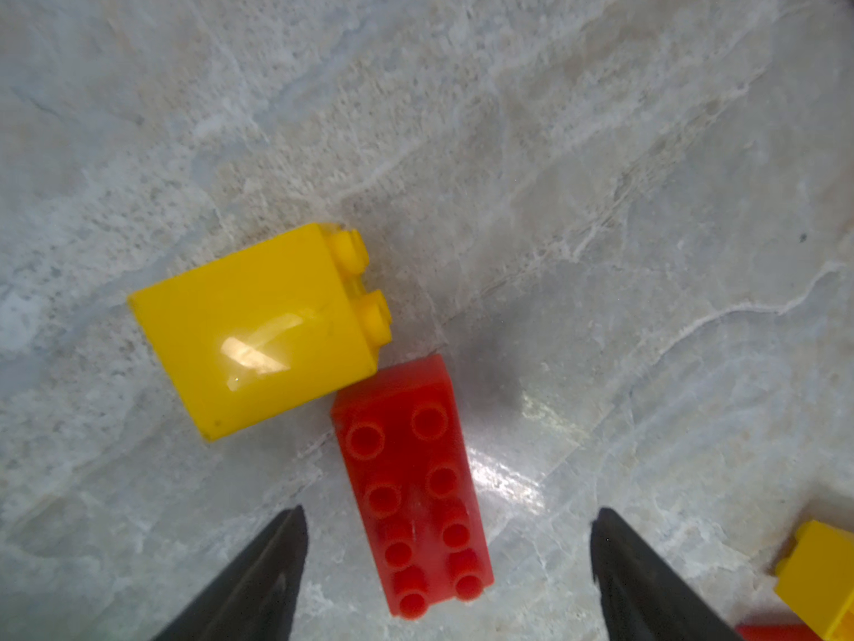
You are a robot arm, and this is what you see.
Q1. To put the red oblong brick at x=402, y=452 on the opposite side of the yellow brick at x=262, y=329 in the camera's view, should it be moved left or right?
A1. left

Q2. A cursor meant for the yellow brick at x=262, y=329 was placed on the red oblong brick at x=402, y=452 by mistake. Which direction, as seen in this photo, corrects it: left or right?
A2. left

